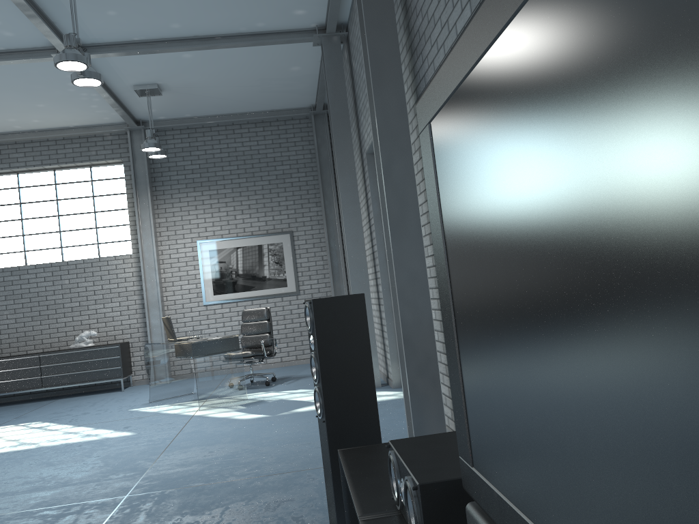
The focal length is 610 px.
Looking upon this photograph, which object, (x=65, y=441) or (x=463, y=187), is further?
(x=65, y=441)

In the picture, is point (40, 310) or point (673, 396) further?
point (40, 310)

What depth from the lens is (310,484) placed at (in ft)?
11.2

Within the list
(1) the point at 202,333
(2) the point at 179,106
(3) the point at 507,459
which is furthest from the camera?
(1) the point at 202,333

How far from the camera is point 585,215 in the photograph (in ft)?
1.87

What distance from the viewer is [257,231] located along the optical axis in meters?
9.55

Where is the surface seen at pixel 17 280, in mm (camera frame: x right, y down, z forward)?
(-5026, 284, 9161)

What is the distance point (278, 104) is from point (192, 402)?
4677 millimetres

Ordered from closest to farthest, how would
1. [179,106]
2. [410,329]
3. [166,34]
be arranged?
[410,329], [166,34], [179,106]

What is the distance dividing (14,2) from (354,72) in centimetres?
324

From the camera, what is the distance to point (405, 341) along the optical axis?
12.2 ft

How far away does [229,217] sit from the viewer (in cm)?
951

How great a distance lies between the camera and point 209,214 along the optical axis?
9.49 metres

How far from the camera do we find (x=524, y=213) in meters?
0.71

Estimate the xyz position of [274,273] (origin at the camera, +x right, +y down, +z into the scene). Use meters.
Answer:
(-1.18, 0.19, 9.52)

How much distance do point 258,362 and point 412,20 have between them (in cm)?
503

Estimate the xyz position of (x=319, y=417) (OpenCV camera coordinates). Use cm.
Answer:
(-13, 69, 268)

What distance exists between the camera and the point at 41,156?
366 inches

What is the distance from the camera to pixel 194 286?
9.40 meters

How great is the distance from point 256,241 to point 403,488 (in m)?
8.32

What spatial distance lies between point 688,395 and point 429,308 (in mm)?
3298

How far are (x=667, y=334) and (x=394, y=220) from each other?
329cm

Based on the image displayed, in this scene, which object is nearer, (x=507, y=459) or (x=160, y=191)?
(x=507, y=459)
